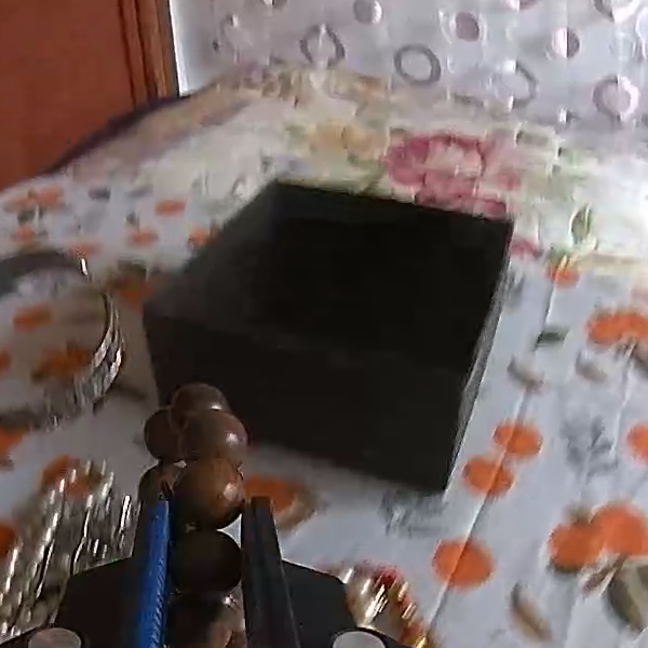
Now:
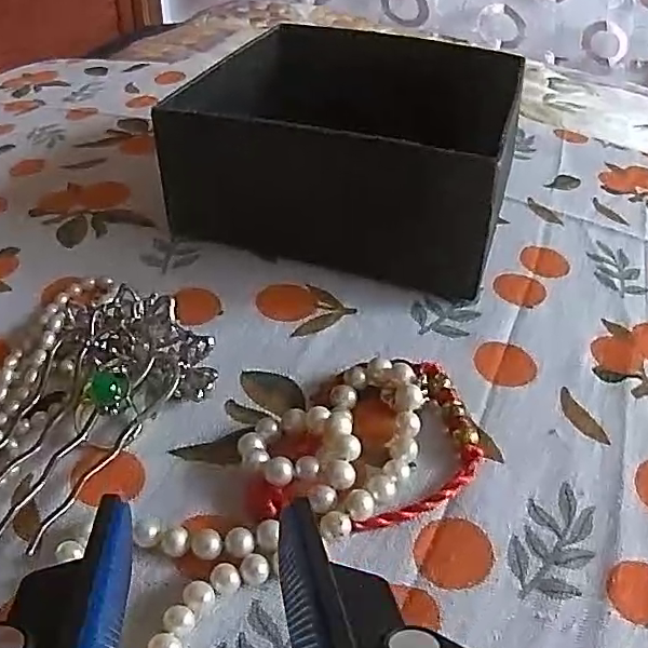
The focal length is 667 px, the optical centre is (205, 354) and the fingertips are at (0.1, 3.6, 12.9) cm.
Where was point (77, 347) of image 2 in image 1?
[72, 545]
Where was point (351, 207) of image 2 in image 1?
[326, 411]
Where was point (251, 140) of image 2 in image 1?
[233, 347]
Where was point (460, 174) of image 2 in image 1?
[429, 388]
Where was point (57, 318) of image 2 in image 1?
[55, 510]
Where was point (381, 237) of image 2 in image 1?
[355, 437]
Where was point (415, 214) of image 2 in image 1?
[385, 421]
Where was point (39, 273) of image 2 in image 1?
[40, 450]
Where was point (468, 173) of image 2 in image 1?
[436, 387]
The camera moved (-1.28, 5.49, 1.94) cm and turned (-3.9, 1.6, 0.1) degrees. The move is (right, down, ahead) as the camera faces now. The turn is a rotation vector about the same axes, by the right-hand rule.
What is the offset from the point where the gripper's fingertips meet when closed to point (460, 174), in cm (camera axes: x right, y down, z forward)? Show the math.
In image 1: (429, 388)
Lens distortion: too large to triangulate
Depth ≈ 19.1 cm
Right of the camera ≈ 7.9 cm
Down from the camera ≈ -5.6 cm
Offset = (right, down, depth) - fingertips = (7.9, -5.6, 19.1) - (0.1, 3.6, 12.9) = (7.8, -9.2, 6.2) cm
Between the fingers? no
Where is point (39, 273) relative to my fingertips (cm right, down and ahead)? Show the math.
In image 1: (40, 450)
Lens distortion: small
With the camera's turn undone = (40, 450) rotated by (3.9, -1.6, -0.1) degrees = (22, 405)
Disparity in y = 405 - 273 = 132 px
Pixels from centre = 405 - 354 = 51 px
Depth = (focal length · move down - pixels from centre · move ahead) / disparity = (667 · 5.49 - 51 · 1.94) / 132 = (3661.83 - 98.94) / 132 = 3562.89 / 132 = 27.0 cm
Right of the camera ≈ -6.9 cm
Down from the camera ≈ -3.4 cm
Offset = (right, down, depth) - fingertips = (-6.9, -3.4, 27.0) - (0.1, 3.6, 12.9) = (-7.0, -7.0, 14.1) cm
Between the fingers? no
